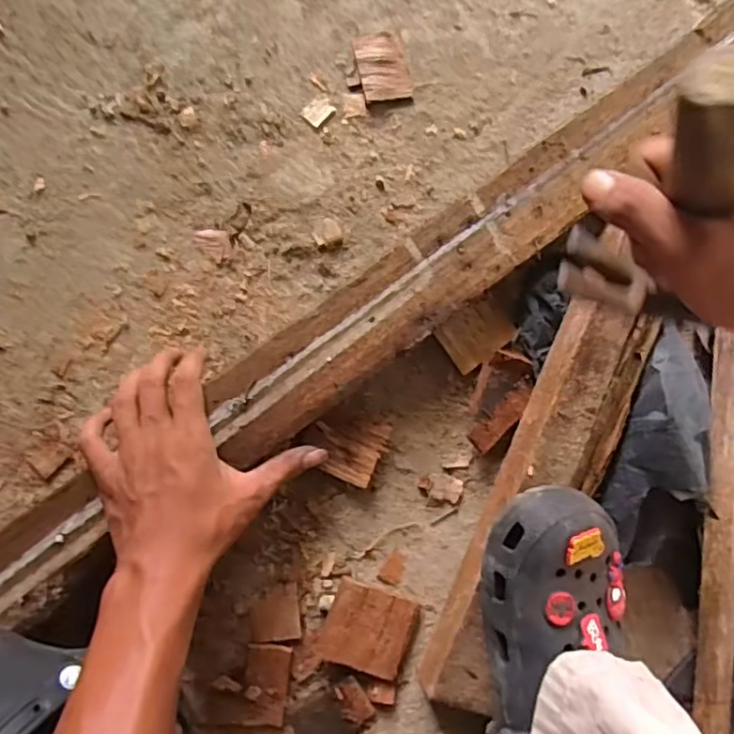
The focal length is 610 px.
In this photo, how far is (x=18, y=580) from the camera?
0.41 m

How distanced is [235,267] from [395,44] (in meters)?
0.22

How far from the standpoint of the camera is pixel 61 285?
0.47 meters

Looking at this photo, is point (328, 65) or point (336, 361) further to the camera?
point (328, 65)

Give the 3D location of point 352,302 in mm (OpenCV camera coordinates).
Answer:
(-10, -46, 434)

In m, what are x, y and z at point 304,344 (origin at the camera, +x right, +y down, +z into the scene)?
(-0.044, -0.016, 0.431)

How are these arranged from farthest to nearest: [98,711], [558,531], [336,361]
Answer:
[336,361] → [558,531] → [98,711]

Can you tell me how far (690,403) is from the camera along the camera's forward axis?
1.495 ft

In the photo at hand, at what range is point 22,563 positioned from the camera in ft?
1.34

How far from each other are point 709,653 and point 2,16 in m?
0.74

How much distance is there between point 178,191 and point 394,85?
0.19 meters

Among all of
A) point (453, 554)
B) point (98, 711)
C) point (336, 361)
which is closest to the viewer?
point (98, 711)

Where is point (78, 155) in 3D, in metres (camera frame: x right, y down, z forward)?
(-0.225, -0.165, 0.476)

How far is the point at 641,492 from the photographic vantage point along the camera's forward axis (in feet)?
1.47

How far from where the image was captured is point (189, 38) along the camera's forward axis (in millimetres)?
482

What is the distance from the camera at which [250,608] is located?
0.47 meters

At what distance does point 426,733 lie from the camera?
1.570ft

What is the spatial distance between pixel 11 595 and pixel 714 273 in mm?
454

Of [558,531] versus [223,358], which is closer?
[558,531]

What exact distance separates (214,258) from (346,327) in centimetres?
12.7

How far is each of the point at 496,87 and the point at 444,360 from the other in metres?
0.23

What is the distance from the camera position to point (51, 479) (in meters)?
0.46
